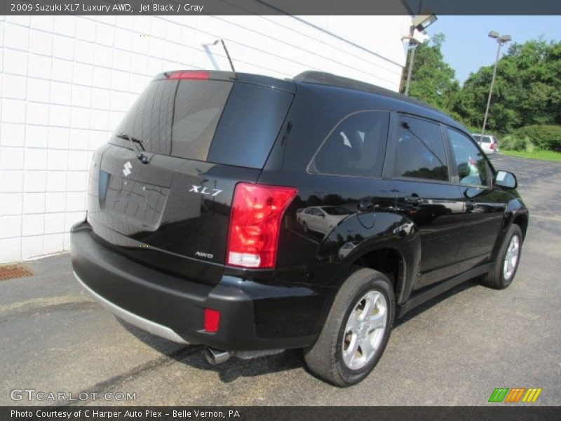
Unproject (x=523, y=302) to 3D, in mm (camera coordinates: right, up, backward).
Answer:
(2537, -963, -4883)

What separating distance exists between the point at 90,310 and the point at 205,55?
3820 mm

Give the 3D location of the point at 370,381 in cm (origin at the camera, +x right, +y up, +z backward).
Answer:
(59, -112, -308)

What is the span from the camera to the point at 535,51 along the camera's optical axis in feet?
194

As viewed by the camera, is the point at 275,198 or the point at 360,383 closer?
the point at 275,198

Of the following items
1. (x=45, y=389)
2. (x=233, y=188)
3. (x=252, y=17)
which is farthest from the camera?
(x=252, y=17)

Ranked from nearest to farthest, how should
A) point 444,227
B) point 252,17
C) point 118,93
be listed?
1. point 444,227
2. point 118,93
3. point 252,17

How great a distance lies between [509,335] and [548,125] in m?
53.2

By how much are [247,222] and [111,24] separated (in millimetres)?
3882

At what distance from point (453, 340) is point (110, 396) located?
8.56ft

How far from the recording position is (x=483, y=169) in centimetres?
458

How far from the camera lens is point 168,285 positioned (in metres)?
2.40

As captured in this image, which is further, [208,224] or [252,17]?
[252,17]

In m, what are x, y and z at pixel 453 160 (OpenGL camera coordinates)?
(1.48, 0.43, -4.00)

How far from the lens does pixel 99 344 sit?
328cm

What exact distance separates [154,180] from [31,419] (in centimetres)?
143

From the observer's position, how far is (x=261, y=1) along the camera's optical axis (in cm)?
672

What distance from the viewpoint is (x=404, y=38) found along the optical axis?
12078 millimetres

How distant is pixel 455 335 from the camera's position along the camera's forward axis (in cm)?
387

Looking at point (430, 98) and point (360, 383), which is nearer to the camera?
point (360, 383)

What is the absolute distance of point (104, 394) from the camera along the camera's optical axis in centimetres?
273

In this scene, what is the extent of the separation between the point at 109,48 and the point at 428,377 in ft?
14.9

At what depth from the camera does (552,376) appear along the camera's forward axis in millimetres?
3326
